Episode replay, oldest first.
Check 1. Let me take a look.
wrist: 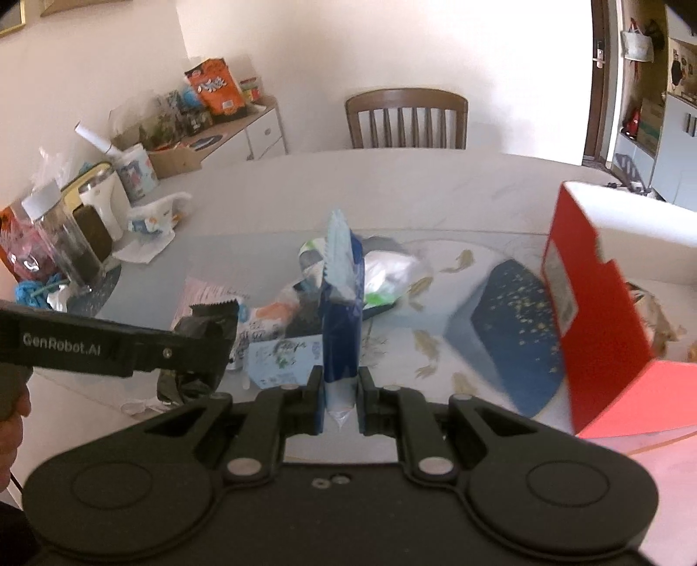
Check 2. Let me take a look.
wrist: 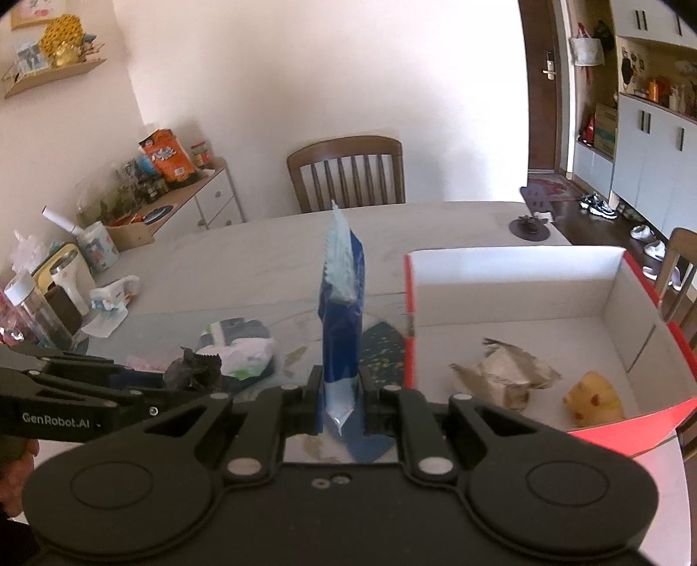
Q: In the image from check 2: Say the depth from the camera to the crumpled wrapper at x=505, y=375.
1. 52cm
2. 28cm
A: 2
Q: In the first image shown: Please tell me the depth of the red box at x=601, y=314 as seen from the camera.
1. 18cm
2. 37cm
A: 1
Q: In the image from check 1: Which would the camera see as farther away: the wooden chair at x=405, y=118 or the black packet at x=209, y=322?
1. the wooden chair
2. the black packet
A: 1
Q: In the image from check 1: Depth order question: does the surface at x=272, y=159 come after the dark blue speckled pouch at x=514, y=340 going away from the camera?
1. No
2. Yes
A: 2
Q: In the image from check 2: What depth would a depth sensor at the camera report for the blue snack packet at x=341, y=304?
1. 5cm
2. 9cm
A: 2
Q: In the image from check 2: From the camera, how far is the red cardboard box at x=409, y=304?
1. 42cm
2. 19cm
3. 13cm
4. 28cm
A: 4
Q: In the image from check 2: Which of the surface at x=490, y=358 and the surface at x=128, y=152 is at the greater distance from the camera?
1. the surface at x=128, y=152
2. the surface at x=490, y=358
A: 1
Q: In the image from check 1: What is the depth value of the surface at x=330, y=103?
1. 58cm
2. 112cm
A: 2
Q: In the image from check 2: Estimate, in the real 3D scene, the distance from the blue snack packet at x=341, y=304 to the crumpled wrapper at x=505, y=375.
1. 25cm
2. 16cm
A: 1
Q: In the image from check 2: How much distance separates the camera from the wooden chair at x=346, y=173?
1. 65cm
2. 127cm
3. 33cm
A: 2
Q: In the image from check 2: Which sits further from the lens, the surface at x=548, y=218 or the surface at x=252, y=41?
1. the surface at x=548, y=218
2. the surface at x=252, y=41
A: 2
